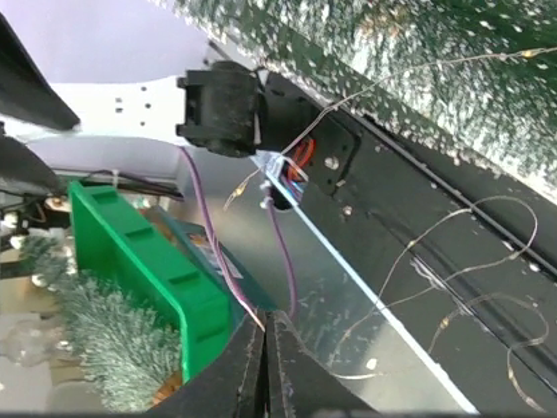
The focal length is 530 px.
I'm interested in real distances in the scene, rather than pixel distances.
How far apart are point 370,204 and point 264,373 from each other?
43.2 centimetres

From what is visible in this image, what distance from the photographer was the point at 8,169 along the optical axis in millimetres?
268

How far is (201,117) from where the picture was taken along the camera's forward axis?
52.1 centimetres

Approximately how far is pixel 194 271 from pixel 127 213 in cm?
16.8

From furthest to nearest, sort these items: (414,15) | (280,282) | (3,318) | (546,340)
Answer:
(3,318)
(280,282)
(546,340)
(414,15)

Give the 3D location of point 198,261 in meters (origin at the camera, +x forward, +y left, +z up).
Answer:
(0.623, 0.095, -0.064)

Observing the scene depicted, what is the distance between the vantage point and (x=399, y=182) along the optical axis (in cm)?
49.0

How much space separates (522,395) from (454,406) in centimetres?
6.4

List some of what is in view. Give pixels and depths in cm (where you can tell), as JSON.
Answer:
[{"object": "thin light wire", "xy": [467, 209]}, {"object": "green bin", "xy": [146, 261], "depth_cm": 59.3}]

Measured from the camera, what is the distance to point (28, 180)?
0.27 metres

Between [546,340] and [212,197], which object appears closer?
[546,340]

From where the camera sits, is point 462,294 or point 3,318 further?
point 3,318

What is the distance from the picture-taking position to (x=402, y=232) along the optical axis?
48.1cm

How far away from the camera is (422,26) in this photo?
0.699ft

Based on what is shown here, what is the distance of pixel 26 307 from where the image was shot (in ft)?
2.81

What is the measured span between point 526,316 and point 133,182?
2.247 feet

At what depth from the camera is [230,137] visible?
52.2 cm

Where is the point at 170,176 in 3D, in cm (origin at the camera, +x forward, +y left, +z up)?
(93.5, 19.1, 5.7)
